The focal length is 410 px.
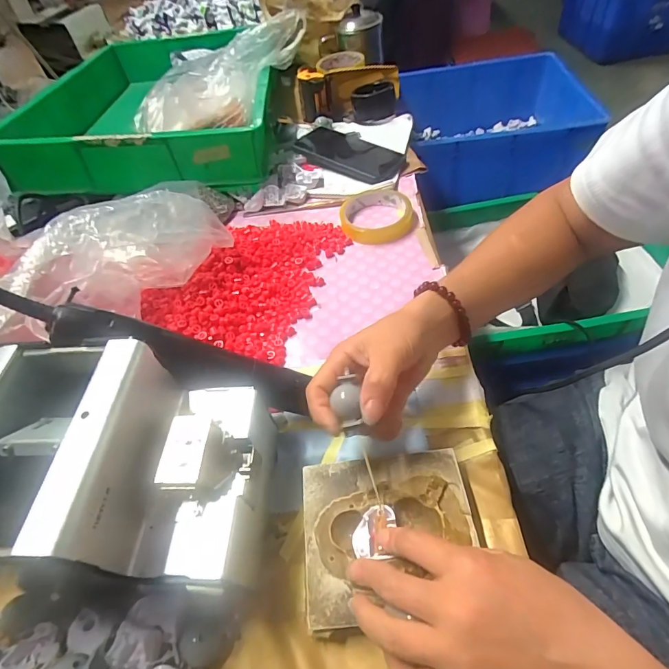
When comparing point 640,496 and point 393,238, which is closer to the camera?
point 640,496

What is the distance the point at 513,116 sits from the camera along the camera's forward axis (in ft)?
4.49

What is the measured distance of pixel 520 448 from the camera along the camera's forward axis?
0.37 meters

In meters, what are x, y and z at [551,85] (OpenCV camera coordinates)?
(0.679, -0.778, 1.275)

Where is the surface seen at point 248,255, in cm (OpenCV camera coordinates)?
(-10.2, -9.4, 48.9)

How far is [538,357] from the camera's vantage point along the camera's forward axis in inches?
28.58

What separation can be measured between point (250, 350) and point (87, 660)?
25.1 cm

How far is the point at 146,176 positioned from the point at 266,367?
0.44m

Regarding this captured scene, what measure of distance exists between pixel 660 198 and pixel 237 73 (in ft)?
2.37

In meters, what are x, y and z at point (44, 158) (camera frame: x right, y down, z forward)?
(-0.405, -0.246, 0.571)

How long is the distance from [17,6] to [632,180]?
163.7 cm

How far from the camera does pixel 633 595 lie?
310 mm

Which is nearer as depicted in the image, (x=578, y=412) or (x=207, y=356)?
(x=207, y=356)

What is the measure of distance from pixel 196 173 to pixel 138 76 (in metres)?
0.75

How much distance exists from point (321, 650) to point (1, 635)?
0.22 meters

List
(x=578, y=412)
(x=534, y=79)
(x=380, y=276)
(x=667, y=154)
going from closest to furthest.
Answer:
(x=667, y=154) < (x=578, y=412) < (x=380, y=276) < (x=534, y=79)

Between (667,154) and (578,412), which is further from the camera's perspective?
(578,412)

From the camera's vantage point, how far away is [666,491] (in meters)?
0.31

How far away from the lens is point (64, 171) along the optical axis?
591 millimetres

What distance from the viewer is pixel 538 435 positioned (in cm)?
37.3

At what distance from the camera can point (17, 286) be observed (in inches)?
13.66

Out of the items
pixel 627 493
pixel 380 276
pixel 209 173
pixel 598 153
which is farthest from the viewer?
pixel 209 173

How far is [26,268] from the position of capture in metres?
0.35
